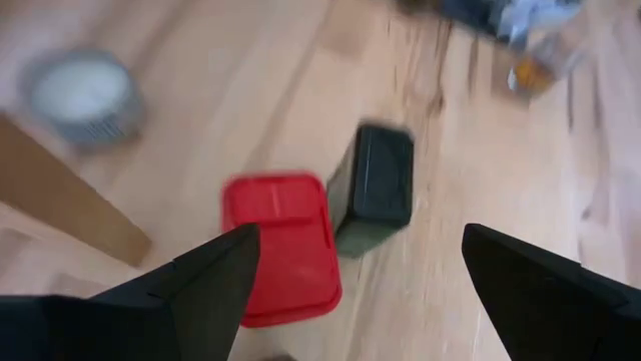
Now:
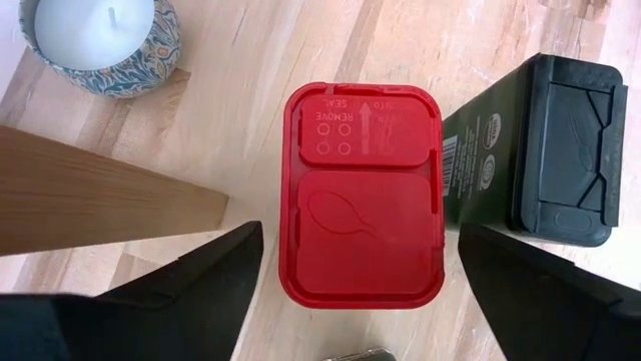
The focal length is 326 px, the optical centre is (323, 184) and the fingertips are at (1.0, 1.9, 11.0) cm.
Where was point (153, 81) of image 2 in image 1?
[118, 136]
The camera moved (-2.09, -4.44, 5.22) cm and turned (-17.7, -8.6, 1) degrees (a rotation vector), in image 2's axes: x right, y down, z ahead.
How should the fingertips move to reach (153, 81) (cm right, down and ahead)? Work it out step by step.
Match in image 1: (118, 136)
Lens distortion: small
Corrected for the turn = (118, 136) rotated by (17.7, 8.6, -1) degrees = (164, 37)
Parallax in y = 37 - 81 = -44 px
Pixels from centre = 37 - 184 = -147 px
Depth = (focal length · move down - pixels from centre · move ahead) / parallax = (326 · (-4.44) - (-147) · 5.22) / (-44) = (-1447.44 - (-767.34)) / (-44) = -680.1 / (-44) = 15.5 cm
Right of the camera = (x - centre x) · depth / focal length = (153 - 323) · 15.5 / 326 = -8.1 cm
Down from the camera = (y - centre y) · depth / focal length = (81 - 184) · 15.5 / 326 = -4.9 cm
From the fingertips = (right, down, depth) - fingertips = (-8.1, -4.9, 15.5) - (1.0, 1.9, 11.0) = (-9.1, -6.8, 4.5) cm
Would the fingertips close on that exact spot? no
